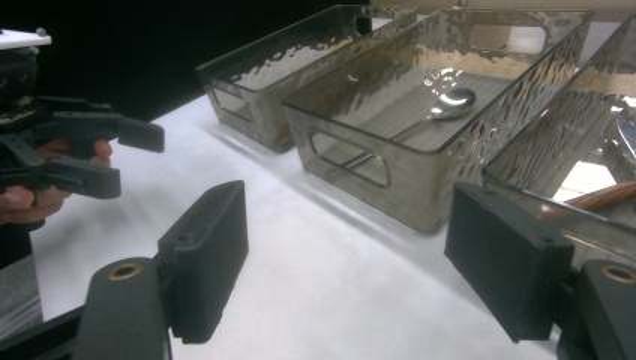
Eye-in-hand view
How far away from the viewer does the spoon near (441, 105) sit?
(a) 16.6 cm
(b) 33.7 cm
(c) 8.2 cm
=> (b)
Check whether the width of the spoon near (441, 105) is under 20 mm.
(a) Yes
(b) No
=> (b)
